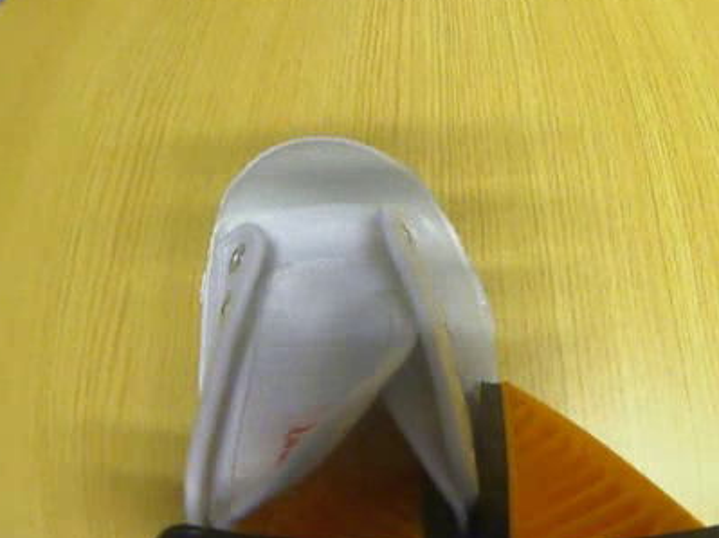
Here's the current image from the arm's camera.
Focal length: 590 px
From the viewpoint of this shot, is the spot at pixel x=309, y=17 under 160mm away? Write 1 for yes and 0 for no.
0
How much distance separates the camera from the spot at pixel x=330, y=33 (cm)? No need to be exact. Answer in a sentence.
In camera coordinates, the spot at pixel x=330, y=33 has a depth of 30cm.
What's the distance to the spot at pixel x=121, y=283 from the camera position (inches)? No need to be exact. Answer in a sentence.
Along the camera's viewing axis, the spot at pixel x=121, y=283 is 10in out.
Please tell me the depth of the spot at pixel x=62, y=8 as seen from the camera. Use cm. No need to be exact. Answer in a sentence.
Looking through the camera, the spot at pixel x=62, y=8 is about 35cm away.
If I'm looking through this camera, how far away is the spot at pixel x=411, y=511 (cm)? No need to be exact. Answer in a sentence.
The distance between the lens and the spot at pixel x=411, y=511 is 10cm.
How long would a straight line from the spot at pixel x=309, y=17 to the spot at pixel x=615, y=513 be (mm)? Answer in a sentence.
Measured point to point, the spot at pixel x=309, y=17 and the spot at pixel x=615, y=513 are 311mm apart.
